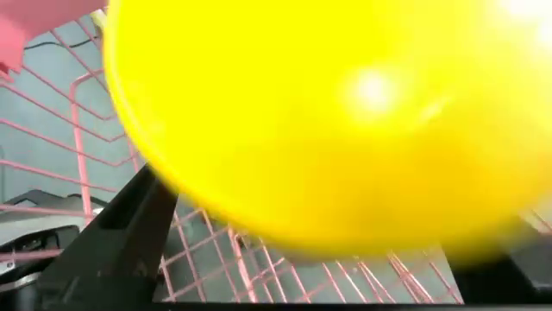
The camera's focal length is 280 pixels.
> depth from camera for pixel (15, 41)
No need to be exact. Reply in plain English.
In camera coordinates, pixel (15, 41) has a depth of 19 cm.
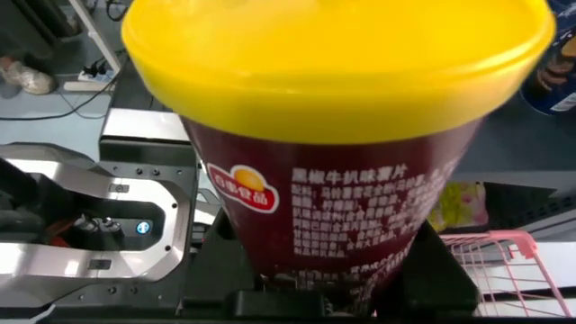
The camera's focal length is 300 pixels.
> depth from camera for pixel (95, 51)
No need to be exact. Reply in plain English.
In camera coordinates, pixel (95, 51) has a depth of 156 cm.
